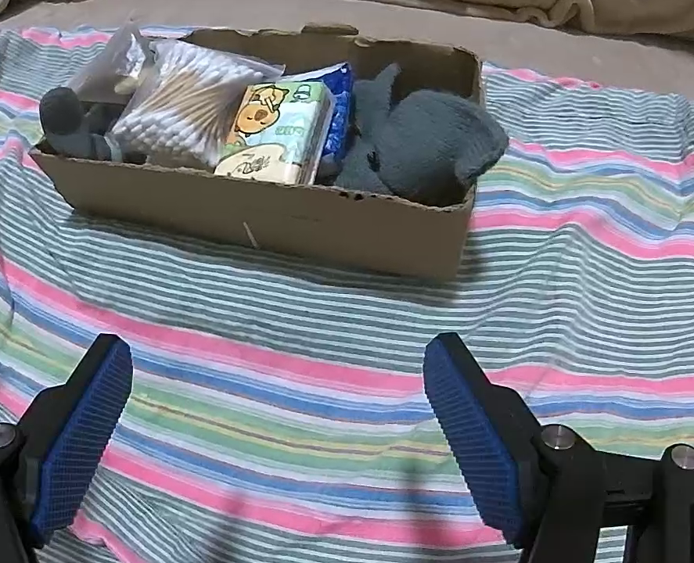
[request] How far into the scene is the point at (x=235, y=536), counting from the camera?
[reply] 204 mm.
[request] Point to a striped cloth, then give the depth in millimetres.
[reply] (x=598, y=262), 260 mm
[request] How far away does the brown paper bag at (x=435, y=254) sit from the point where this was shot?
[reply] No brown paper bag in this image.
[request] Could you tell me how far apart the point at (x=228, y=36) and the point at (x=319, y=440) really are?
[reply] 252 mm.
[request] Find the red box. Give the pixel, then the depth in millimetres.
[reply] Not found.
